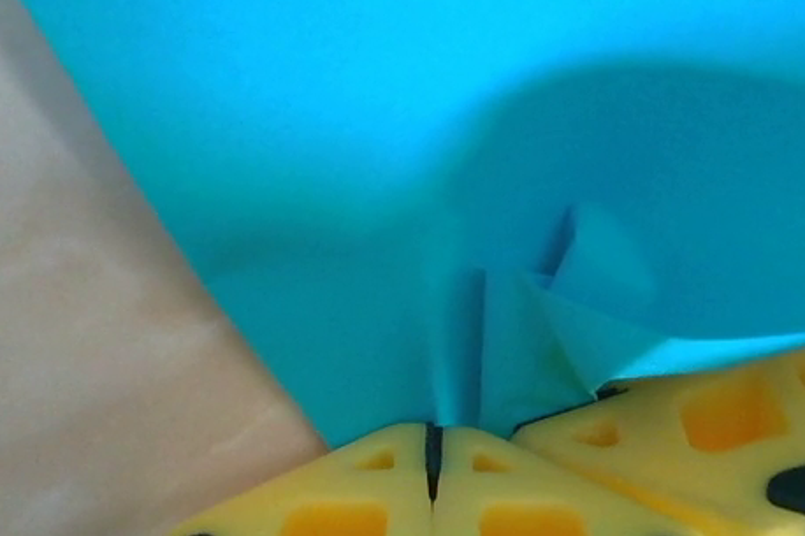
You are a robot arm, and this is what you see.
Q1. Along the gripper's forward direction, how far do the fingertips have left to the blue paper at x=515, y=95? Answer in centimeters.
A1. 1.4 centimetres.

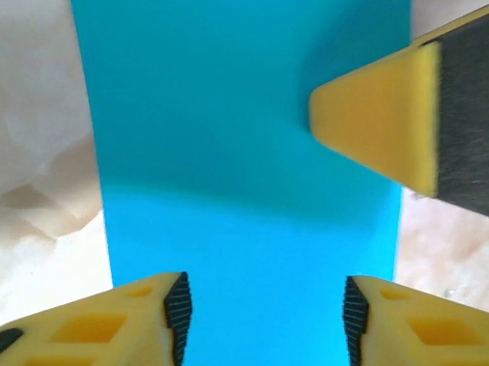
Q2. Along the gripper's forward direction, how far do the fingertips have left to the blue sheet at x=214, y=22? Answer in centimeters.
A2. 7.3 centimetres.

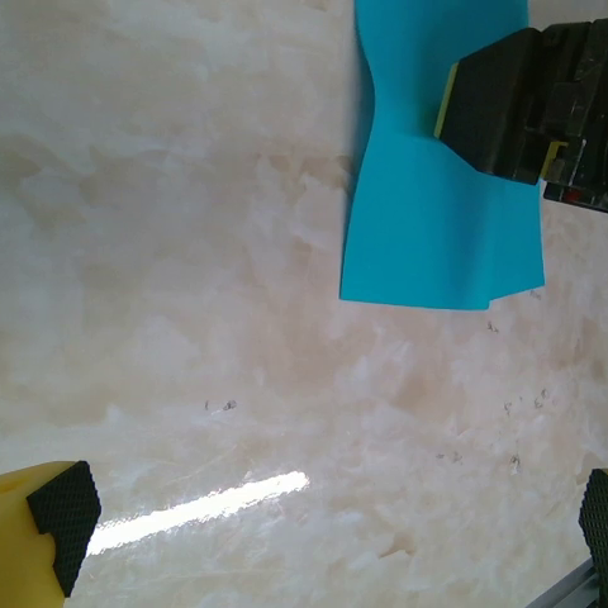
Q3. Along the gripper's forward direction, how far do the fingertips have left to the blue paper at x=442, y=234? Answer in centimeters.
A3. 19.8 centimetres.

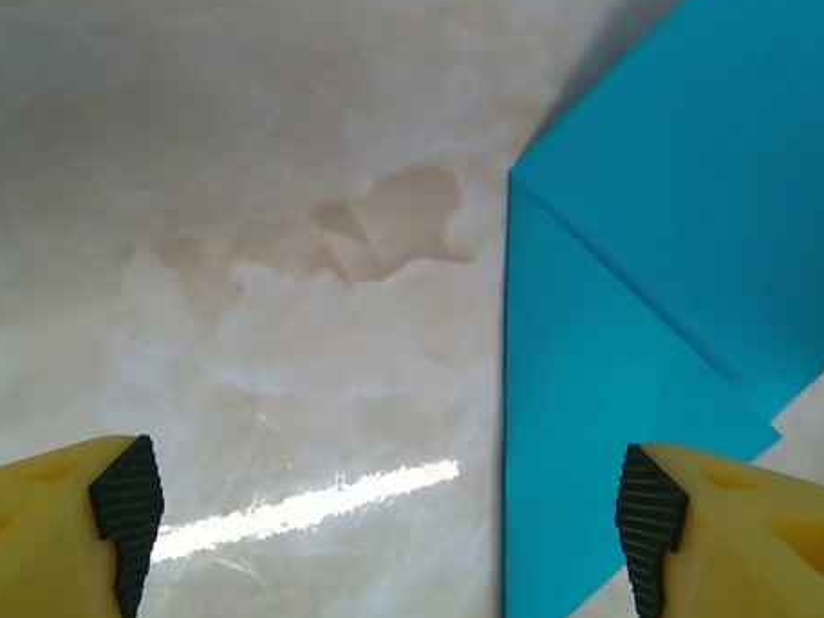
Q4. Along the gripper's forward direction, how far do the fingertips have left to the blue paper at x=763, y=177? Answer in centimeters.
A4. 10.3 centimetres.

